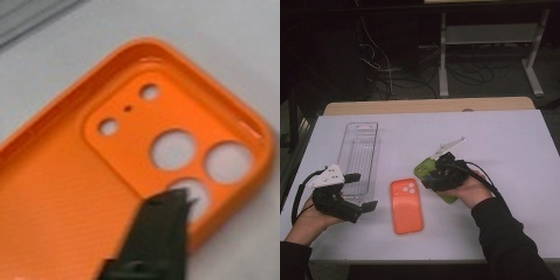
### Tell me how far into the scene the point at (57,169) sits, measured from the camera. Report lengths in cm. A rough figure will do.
~19 cm

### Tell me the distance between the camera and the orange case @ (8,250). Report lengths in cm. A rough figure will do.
~18 cm

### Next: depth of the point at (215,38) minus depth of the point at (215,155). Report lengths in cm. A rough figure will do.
~3 cm

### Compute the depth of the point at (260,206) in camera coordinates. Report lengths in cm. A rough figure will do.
~16 cm

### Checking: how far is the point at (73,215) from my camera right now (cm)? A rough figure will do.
~18 cm

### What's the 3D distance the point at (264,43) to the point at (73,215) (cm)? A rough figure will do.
~10 cm

